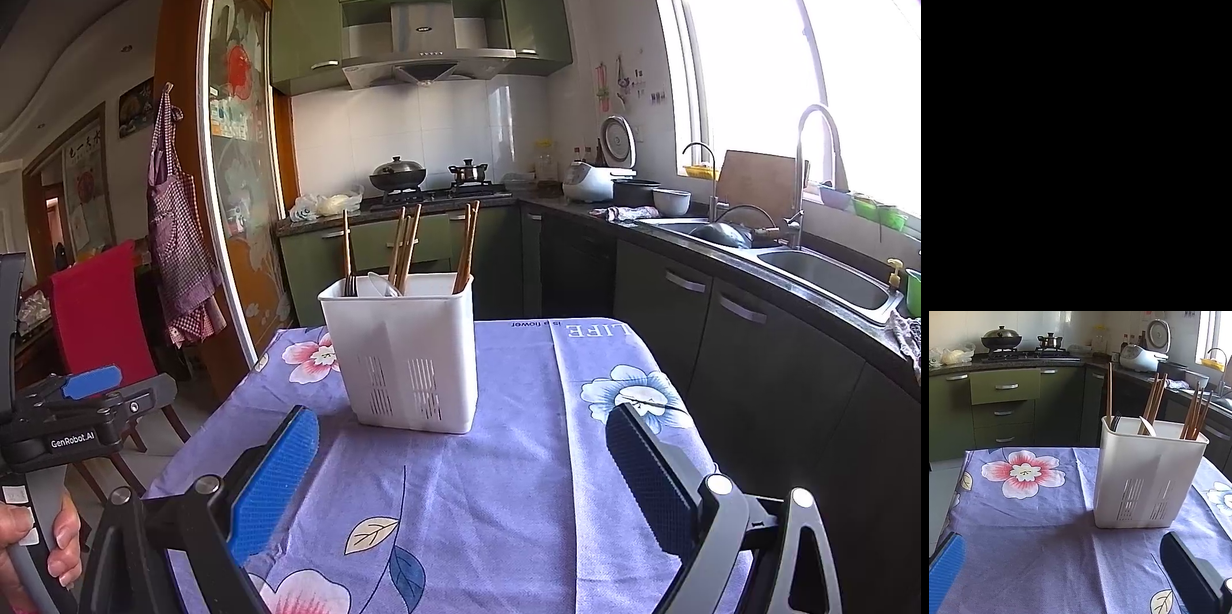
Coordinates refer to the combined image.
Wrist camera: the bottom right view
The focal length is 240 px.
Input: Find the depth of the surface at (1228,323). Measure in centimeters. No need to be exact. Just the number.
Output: 123
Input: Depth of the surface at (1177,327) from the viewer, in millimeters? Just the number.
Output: 1510
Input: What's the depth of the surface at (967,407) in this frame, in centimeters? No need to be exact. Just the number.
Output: 152
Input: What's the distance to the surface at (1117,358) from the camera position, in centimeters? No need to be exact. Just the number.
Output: 201
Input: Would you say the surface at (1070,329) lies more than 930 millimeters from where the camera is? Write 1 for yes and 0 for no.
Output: 1
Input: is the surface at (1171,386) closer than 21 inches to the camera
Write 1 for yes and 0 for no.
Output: 0
